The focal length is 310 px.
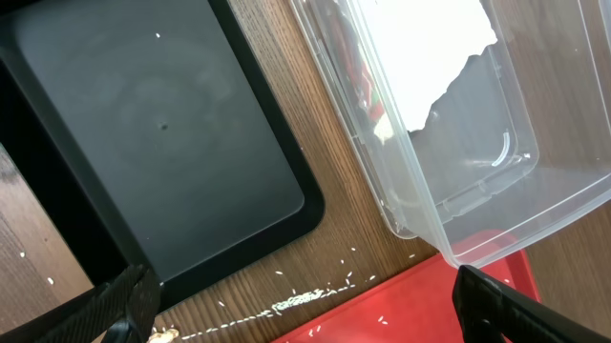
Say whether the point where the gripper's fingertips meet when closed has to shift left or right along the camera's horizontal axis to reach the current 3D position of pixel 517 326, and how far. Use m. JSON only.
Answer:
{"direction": "right", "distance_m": 0.047}

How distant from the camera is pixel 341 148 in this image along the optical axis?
0.299m

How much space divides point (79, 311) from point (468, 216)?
32.8 centimetres

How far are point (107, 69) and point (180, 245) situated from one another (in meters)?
0.163

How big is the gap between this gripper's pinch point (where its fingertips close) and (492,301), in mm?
51

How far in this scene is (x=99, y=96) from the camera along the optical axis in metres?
0.258

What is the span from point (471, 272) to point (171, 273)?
264 mm

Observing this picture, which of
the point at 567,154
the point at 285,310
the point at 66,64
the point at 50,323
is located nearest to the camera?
the point at 50,323

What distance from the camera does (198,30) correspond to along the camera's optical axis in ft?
0.878

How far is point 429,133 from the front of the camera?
0.311 meters

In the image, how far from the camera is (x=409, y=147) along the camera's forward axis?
201mm

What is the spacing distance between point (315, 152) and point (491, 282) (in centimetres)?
22.5

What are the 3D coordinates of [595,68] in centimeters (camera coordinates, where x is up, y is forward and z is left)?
(11.8, 34.6, -32.6)

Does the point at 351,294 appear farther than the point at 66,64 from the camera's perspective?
Yes

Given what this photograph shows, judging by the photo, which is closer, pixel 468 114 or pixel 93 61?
pixel 93 61

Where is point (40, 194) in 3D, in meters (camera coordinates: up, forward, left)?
(-0.017, 0.239, 0.206)

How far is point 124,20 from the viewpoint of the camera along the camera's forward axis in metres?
0.257

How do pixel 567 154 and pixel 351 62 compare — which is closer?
pixel 351 62

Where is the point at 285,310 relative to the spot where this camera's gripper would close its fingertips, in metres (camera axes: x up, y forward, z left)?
(-0.101, 0.207, 0.018)

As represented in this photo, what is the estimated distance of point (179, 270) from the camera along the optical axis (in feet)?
0.919

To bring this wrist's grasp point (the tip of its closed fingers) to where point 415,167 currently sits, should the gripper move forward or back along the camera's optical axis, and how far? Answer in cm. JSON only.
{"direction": "forward", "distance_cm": 10.8}

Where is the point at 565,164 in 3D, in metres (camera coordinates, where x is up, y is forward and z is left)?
(0.009, 0.350, -0.297)

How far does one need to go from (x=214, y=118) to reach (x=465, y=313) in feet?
0.798

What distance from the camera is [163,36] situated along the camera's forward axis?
0.263 meters

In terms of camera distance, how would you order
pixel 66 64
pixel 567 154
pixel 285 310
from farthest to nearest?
1. pixel 567 154
2. pixel 285 310
3. pixel 66 64

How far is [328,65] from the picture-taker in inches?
11.35

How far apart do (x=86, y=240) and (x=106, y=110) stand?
0.359ft
